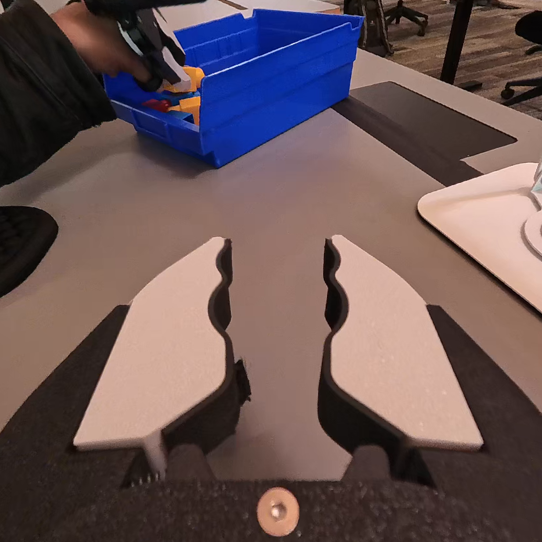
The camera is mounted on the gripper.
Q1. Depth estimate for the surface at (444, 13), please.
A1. 392.3 cm.

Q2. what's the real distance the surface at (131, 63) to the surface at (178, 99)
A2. 11.2 cm.

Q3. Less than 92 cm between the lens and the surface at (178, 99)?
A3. Yes.

